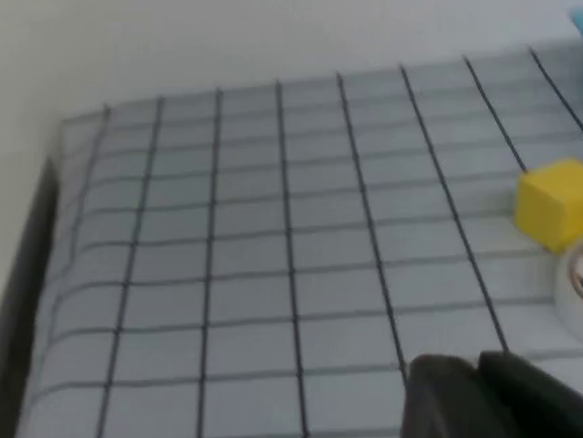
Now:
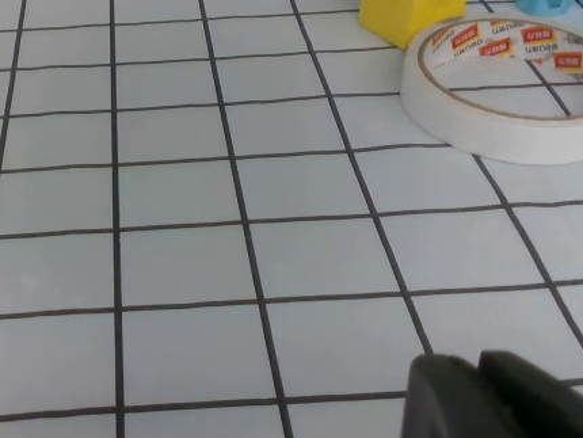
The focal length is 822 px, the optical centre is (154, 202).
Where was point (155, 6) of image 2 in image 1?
[325, 211]
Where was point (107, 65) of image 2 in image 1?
[287, 273]
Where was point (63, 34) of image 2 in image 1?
[246, 242]
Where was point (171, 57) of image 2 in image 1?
[342, 264]
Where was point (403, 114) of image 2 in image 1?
[558, 323]
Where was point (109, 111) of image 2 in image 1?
[291, 320]
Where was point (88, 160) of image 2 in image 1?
[277, 369]
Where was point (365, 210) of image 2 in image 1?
hidden
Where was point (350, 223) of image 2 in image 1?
hidden
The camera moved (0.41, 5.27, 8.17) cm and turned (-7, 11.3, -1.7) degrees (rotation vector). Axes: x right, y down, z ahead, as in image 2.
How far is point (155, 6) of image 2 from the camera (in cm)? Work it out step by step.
Same point in image 1: (325, 211)
Lens distortion: small
Corrected for the turn = (325, 211) rotated by (7, -11.3, 1.7) degrees = (162, 113)
Parallax in y = 113 - 6 = 107 px
Pixels from centre = 113 - 202 = -89 px
Depth = (focal length × move down - pixels from centre × move ahead) / parallax = (822 × 5.27 - (-89) × 8.17) / 107 = (4331.94 - (-727.13)) / 107 = 5059.07 / 107 = 47.3 cm
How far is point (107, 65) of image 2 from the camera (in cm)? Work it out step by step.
Same point in image 1: (287, 273)
Lens distortion: small
Corrected for the turn = (287, 273) rotated by (7, -11.3, 1.7) degrees = (123, 173)
Parallax in y = 173 - 65 = 108 px
Pixels from centre = 173 - 202 = -29 px
Depth = (focal length × move down - pixels from centre × move ahead) / parallax = (822 × 5.27 - (-29) × 8.17) / 108 = (4331.94 - (-236.93)) / 108 = 4568.87 / 108 = 42.3 cm
